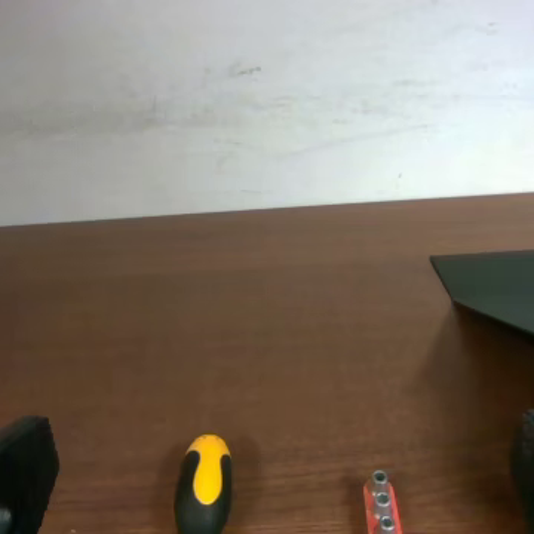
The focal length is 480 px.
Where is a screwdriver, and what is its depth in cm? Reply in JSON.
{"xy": [203, 488], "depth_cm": 24.4}
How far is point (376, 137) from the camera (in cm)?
58.2
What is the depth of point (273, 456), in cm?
29.4
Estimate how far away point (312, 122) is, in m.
0.570
